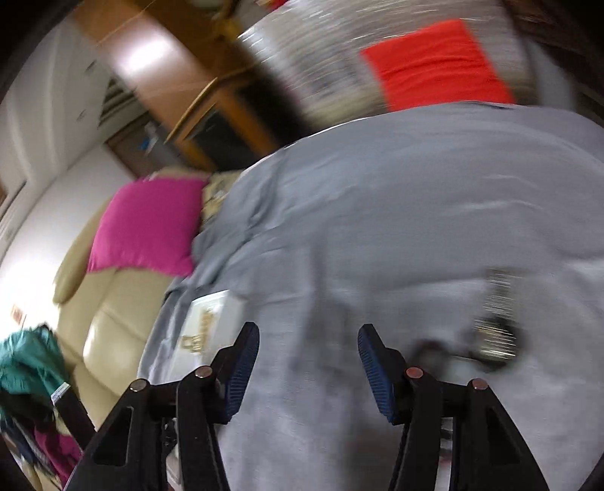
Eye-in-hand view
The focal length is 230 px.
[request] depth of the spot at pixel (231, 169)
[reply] ~0.958 metres
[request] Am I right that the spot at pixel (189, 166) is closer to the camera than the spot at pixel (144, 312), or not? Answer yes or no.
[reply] no
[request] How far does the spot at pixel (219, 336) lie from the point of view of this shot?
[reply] ~0.333 metres
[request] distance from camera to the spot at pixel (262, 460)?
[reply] ~0.195 metres
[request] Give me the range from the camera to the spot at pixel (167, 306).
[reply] ~0.568 metres
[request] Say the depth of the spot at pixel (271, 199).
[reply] ~0.580 metres
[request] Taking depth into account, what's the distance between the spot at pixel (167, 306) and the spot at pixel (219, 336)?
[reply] ~0.347 metres
